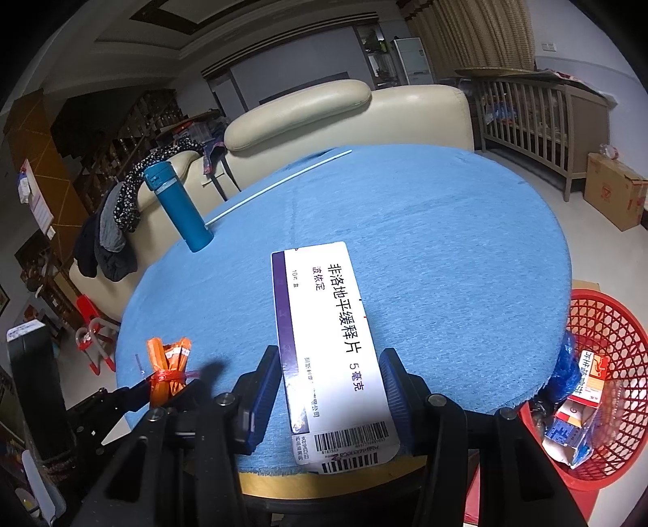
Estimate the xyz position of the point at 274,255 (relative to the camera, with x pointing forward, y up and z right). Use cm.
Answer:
(14.3, 1.8, -3.1)

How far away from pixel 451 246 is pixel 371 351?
0.20 m

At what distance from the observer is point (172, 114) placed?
3085 millimetres

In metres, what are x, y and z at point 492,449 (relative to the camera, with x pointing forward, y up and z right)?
(0.051, -0.050, 0.050)

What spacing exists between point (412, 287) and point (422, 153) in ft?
1.52

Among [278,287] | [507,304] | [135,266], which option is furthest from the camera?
[135,266]

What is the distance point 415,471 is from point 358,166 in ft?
2.00

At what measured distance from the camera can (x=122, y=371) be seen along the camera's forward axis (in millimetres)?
280

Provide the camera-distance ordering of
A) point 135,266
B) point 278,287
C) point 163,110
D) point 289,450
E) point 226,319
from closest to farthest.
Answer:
point 278,287 < point 289,450 < point 226,319 < point 135,266 < point 163,110

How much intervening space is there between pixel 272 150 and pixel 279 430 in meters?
0.83

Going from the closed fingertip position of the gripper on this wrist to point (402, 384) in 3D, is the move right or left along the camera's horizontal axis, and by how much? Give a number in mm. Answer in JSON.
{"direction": "right", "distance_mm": 27}

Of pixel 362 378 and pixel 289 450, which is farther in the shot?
pixel 289 450

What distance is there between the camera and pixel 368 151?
65.8 cm

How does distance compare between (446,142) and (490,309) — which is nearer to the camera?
(490,309)

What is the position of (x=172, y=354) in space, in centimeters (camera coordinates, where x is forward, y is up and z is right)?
(17.9, -5.9, -13.3)

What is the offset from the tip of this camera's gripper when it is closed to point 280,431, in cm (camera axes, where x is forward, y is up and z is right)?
(4.0, -7.7, -3.8)

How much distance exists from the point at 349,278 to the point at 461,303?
0.13 m

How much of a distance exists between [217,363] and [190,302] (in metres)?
0.16

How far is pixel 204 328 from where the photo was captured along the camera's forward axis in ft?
0.96

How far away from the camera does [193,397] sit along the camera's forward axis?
0.16m

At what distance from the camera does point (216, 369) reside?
9.25 inches

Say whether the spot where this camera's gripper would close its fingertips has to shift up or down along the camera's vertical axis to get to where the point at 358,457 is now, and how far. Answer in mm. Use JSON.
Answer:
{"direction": "down", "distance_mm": 33}

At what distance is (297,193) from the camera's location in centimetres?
54.6

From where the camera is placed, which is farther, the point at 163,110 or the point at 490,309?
the point at 163,110

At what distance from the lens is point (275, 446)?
0.16 meters

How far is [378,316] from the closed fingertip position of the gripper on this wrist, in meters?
0.10

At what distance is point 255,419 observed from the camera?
0.229 ft
